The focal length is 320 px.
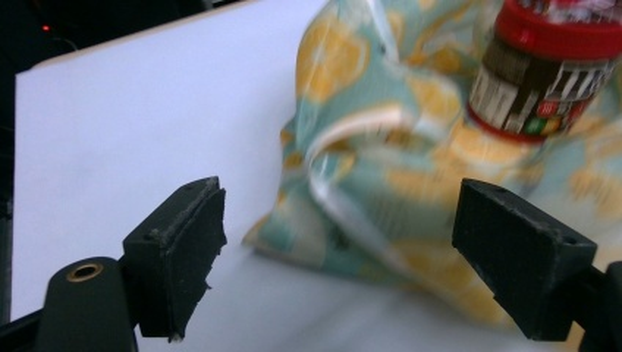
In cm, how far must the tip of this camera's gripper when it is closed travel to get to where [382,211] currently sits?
1.7

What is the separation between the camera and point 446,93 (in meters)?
0.140

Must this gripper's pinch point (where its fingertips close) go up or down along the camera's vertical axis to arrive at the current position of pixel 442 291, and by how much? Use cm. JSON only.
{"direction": "down", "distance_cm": 3.5}

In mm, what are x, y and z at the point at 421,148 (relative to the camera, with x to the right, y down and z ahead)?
(50, -12, 143)

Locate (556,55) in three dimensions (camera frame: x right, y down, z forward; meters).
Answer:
(0.122, -0.060, 0.156)

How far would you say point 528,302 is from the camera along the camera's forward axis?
6.8 centimetres

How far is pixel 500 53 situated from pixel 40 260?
0.278m

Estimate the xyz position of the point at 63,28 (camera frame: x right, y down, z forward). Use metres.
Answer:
(-0.894, -0.534, 1.141)

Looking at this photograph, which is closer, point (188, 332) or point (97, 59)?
point (188, 332)

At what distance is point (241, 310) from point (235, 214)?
5.4cm

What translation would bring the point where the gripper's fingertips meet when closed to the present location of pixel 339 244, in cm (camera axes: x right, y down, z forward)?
(0.3, 2.2, 2.5)

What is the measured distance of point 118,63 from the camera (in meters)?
0.304

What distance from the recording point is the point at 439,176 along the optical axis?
0.110 meters

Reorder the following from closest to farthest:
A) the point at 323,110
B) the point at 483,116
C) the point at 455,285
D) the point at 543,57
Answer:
the point at 455,285 → the point at 323,110 → the point at 543,57 → the point at 483,116

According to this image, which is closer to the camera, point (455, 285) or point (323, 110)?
point (455, 285)

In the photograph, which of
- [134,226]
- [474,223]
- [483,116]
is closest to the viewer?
[474,223]

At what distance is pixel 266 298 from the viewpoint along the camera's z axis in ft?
0.489

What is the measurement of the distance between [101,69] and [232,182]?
0.210 metres

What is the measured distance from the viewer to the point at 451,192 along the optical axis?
0.346 feet

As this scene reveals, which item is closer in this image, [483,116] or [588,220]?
[588,220]

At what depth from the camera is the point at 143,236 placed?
0.212 ft

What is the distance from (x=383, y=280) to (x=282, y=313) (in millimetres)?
48

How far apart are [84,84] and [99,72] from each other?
18 mm

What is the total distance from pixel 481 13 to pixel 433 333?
0.675ft

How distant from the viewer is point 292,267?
0.517ft

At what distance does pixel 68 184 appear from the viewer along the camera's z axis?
20.7 centimetres

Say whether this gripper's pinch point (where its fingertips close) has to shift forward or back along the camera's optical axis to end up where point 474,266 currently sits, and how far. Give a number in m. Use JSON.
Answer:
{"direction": "back", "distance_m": 0.030}
